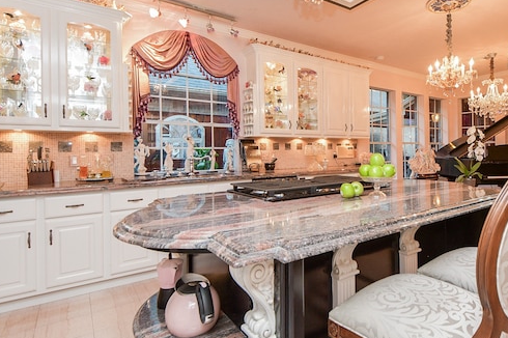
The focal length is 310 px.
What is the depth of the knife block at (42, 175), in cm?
281.6
